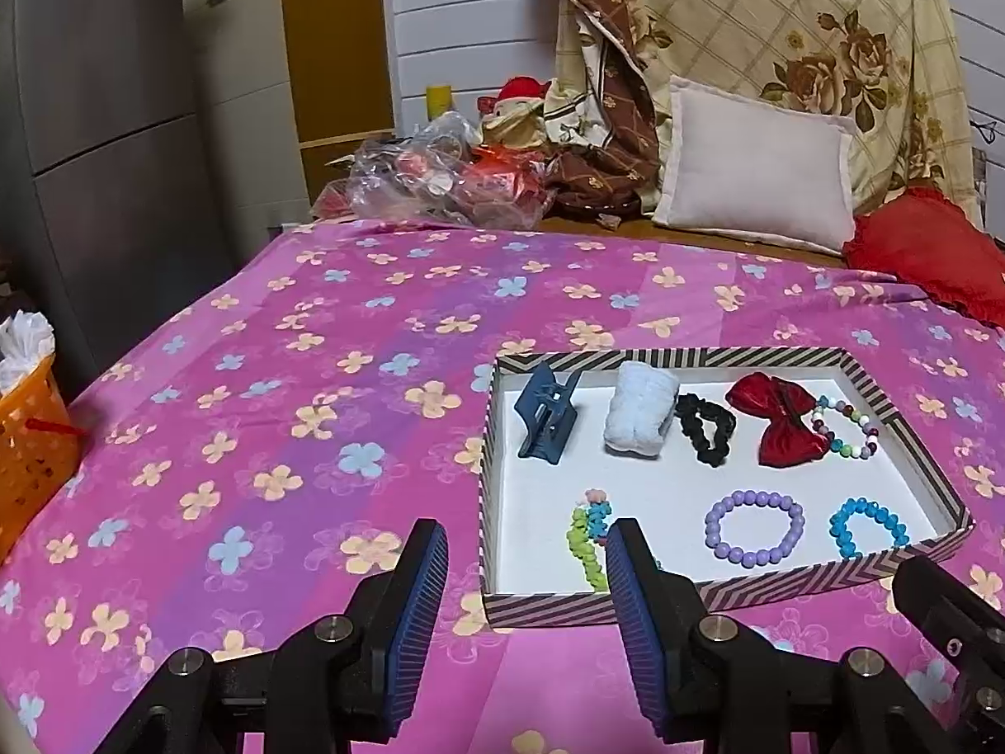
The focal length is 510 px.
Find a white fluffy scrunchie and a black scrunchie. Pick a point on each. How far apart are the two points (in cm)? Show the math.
White fluffy scrunchie: pixel (639, 414), depth ~ 34.8 cm
Black scrunchie: pixel (706, 430), depth ~ 38.1 cm
Offset in the image plane ~ 6.4 cm
Depth offset = 38.1 - 34.8 = 3.3 cm
Distance = sqrt(offset in the image plane**2 + depth offset**2) = sqrt(6.4**2 + 3.3**2) = 7.2 cm
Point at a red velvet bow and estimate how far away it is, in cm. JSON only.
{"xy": [776, 421], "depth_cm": 36.4}
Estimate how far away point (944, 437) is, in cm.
35.4
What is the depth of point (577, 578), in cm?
28.4
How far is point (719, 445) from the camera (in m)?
0.35
